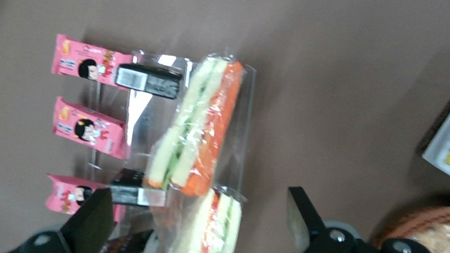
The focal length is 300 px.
Q1. distance gripper fingertips→the sandwich located at (185, 153)?
A1. 9.2 centimetres.

